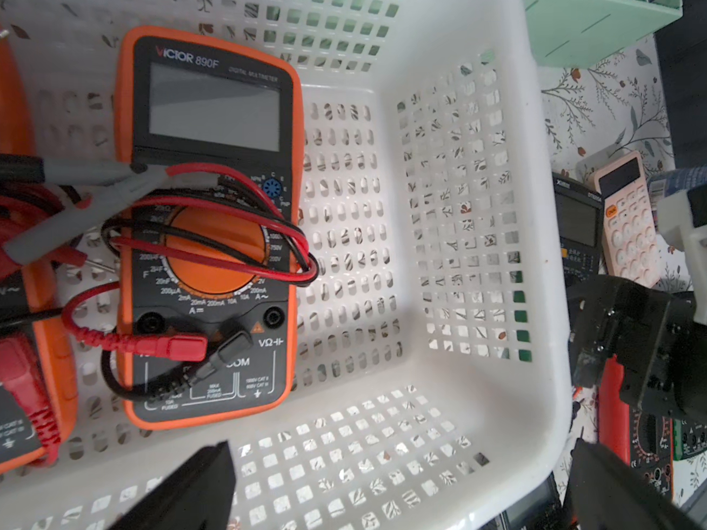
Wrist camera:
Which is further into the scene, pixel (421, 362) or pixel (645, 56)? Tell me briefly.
It's pixel (645, 56).

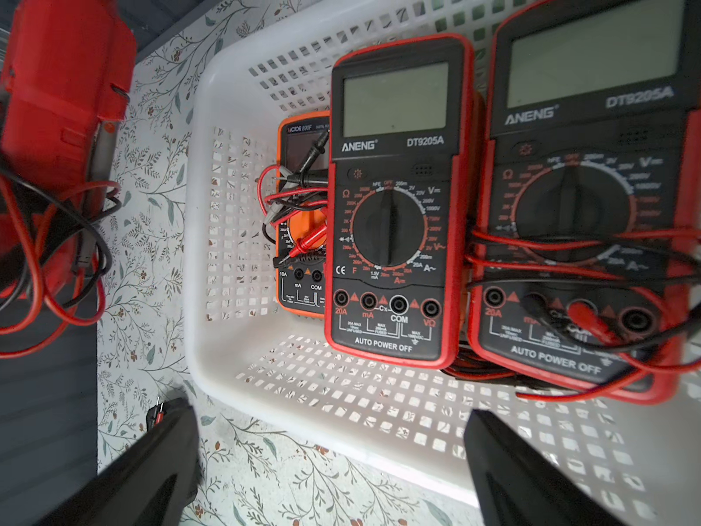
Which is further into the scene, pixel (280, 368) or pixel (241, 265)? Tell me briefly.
It's pixel (241, 265).

